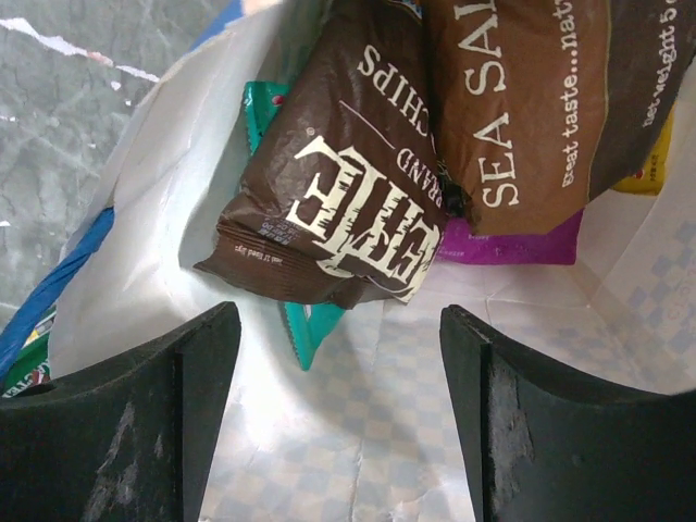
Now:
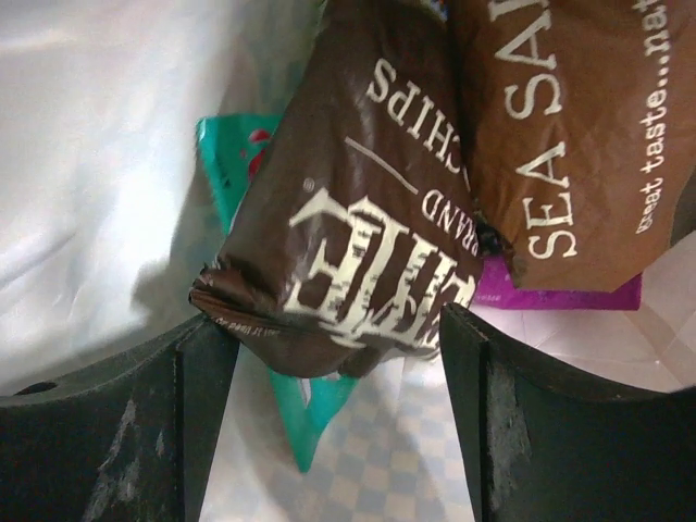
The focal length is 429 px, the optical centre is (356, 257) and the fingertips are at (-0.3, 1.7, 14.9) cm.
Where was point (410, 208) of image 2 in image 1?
[388, 161]
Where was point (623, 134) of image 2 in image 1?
[549, 107]
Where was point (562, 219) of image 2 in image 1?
[507, 174]
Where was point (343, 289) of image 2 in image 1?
[330, 213]
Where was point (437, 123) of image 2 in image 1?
[410, 96]
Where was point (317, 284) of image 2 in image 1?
[310, 205]
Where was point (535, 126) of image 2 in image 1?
[487, 101]
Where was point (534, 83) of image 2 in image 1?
[486, 67]
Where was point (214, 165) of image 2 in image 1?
[252, 119]
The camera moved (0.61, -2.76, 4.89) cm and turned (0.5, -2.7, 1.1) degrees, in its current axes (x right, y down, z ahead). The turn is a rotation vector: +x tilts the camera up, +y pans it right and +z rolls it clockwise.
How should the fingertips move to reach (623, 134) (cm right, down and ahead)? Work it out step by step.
Match in image 1: (549, 107)
Lens distortion: small
With the camera's turn undone = (549, 107) rotated by (-0.5, 2.7, -1.1) degrees = (570, 104)
Disparity in x = 570 - 623 = -53 px
Pixels from centre = 570 - 356 = 214 px
Depth = (focal length · move right - pixels from centre · move ahead) / disparity = (429 · 0.61 - 214 · 4.89) / (-53) = (261.69 - 1046.46) / (-53) = -784.77 / (-53) = 14.8 cm
Right of the camera ≈ 9.3 cm
Down from the camera ≈ -4.4 cm
From the fingertips = (right, down, depth) - fingertips = (9.3, -4.4, 14.8) - (-0.3, 1.7, 14.9) = (9.6, -6.1, -0.1) cm
Between the fingers? no
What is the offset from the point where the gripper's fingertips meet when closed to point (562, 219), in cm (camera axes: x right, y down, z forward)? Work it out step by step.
Match in image 1: (507, 174)
Lens distortion: small
With the camera's turn undone = (507, 174) rotated by (-0.5, 2.7, -1.1) degrees = (528, 173)
Disparity in y = 173 - 219 = -46 px
Pixels from centre = 173 - 257 = -84 px
Depth = (focal length · move down - pixels from centre · move ahead) / disparity = (429 · (-2.76) - (-84) · 4.89) / (-46) = (-1184.04 - (-410.76)) / (-46) = -773.28 / (-46) = 16.8 cm
Right of the camera = (x - centre x) · depth / focal length = (562 - 356) · 16.8 / 429 = 8.1 cm
Down from the camera = (y - centre y) · depth / focal length = (219 - 257) · 16.8 / 429 = -1.5 cm
From the fingertips = (right, down, depth) - fingertips = (8.1, -1.5, 16.8) - (-0.3, 1.7, 14.9) = (8.4, -3.2, 1.9) cm
Between the fingers? no
